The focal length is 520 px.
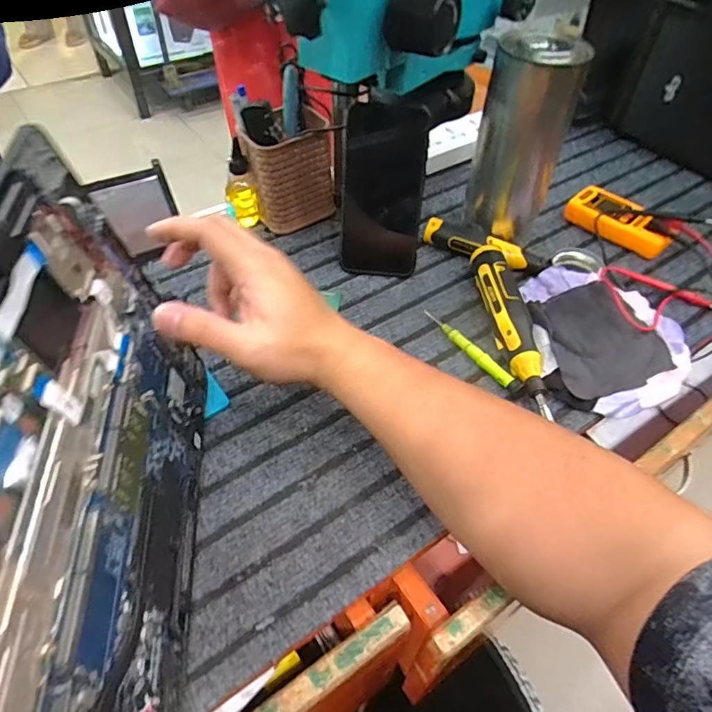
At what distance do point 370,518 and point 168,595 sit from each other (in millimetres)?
143

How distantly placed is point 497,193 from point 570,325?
0.559 feet

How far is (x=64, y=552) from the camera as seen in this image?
23.6 centimetres

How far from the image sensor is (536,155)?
53.6cm

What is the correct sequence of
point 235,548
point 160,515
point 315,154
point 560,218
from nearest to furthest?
point 160,515
point 235,548
point 315,154
point 560,218

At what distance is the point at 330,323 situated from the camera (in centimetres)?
37.2

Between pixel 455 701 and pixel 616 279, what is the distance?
478 mm

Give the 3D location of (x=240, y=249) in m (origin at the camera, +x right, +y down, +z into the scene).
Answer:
(-0.079, -0.073, 0.353)

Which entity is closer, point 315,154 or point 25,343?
point 25,343

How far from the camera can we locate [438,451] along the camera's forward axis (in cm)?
33.6

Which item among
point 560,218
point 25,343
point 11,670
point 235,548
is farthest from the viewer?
point 560,218

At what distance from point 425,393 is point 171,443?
18.2cm

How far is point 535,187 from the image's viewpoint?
560 millimetres

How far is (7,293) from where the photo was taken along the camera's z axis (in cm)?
23.5

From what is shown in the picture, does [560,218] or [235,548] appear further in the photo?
[560,218]

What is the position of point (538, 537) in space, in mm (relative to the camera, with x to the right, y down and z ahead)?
(108, 107, 305)

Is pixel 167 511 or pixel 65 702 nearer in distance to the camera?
pixel 65 702

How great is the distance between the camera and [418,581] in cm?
37.2

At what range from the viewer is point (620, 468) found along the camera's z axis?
12.48 inches

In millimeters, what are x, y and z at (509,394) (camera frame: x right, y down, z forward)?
(135, 34, 456)

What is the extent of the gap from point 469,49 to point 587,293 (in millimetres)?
268

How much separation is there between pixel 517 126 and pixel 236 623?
50.1 centimetres

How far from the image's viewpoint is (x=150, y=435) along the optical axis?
33.6 cm
